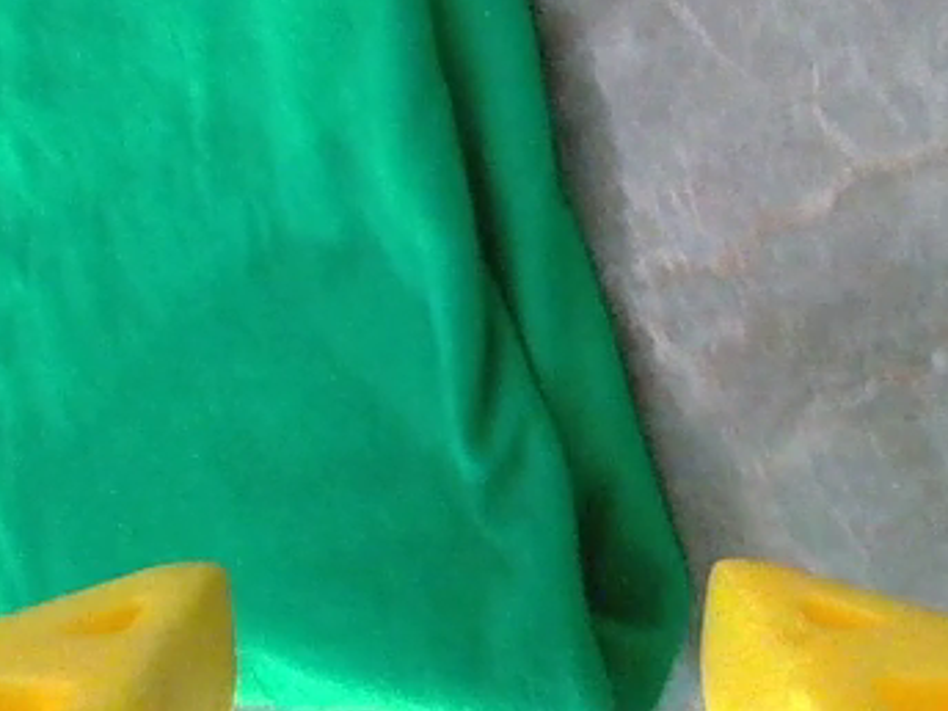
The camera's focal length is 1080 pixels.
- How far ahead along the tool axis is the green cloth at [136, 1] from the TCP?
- 103 millimetres
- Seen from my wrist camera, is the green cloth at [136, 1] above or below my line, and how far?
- up: 26 millimetres
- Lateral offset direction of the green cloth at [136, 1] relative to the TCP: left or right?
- left
